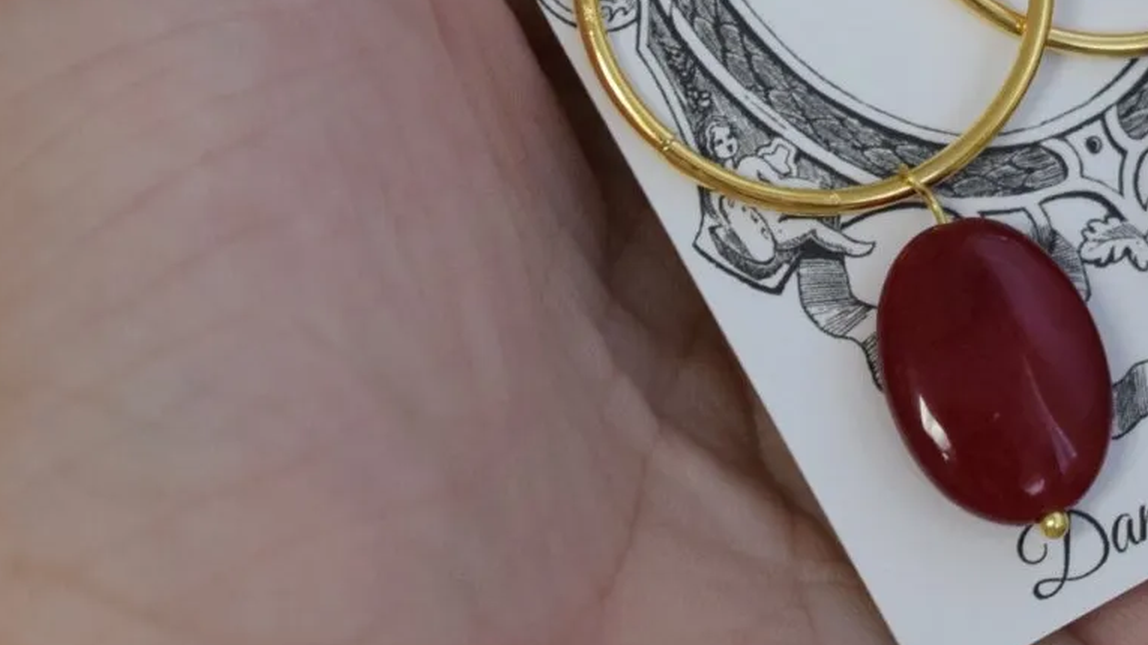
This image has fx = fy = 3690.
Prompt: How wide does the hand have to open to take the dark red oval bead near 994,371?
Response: 0.6 inches

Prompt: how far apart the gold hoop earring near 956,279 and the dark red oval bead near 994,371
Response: 0.3 inches

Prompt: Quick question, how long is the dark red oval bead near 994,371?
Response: 0.8 inches

